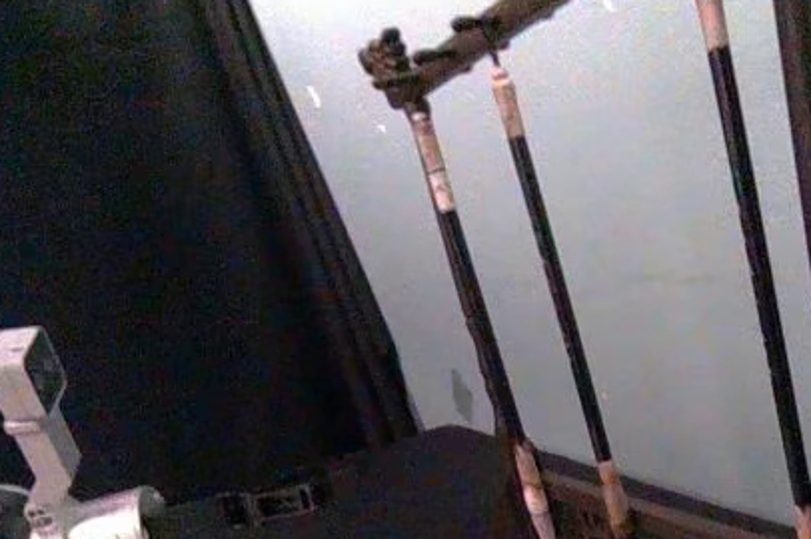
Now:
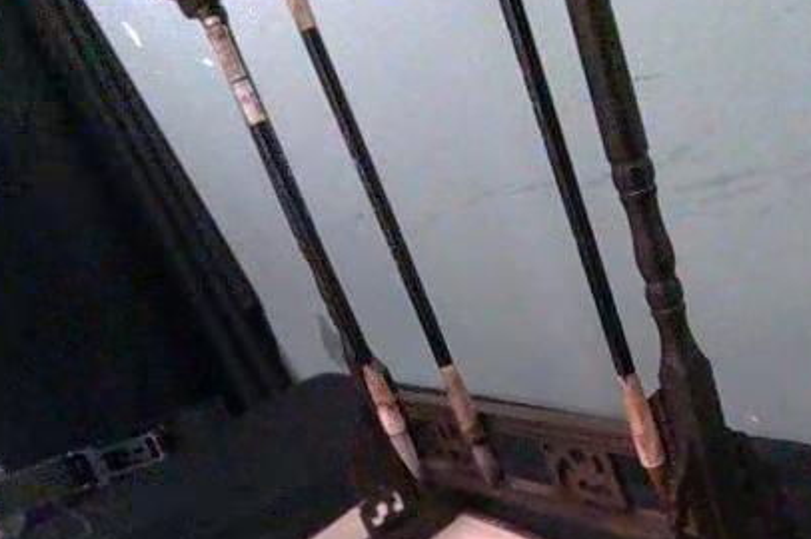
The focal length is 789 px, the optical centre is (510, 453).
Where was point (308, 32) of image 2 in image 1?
[516, 140]
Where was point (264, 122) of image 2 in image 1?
[452, 210]
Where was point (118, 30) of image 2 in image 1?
[301, 92]
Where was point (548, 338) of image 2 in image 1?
[689, 427]
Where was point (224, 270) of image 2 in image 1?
[369, 320]
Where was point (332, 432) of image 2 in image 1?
[458, 490]
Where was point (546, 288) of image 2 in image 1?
[694, 379]
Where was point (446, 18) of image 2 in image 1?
[627, 116]
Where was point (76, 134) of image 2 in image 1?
[254, 186]
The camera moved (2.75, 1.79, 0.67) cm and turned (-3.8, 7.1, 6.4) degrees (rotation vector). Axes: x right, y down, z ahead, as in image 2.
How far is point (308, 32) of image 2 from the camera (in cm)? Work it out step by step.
In image 1: (516, 140)
Lens distortion: small
Without the rotation = (516, 140) rotated by (3.8, -7.1, -6.4) degrees = (377, 81)
Parallax in x = 377 − 308 = 69 px
Pixels from centre = 377 − 510 = -133 px
Depth = (focal length × move right − pixels from centre × move ahead) ÷ parallax = (789 × 2.75 − (-133) × 0.67) ÷ 69 = (2169.75 − (-89.11)) ÷ 69 = 2258.86 ÷ 69 = 32.7 cm
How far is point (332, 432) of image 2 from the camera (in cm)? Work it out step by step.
In image 1: (458, 490)
Lens distortion: small
Without the rotation = (458, 490) rotated by (3.8, -7.1, -6.4) degrees = (360, 449)
Parallax in x = 360 − 332 = 28 px
Pixels from centre = 360 − 510 = -150 px
Depth = (focal length × move right − pixels from centre × move ahead) ÷ parallax = (789 × 2.75 − (-150) × 0.67) ÷ 28 = (2169.75 − (-100.5)) ÷ 28 = 2270.25 ÷ 28 = 81.1 cm
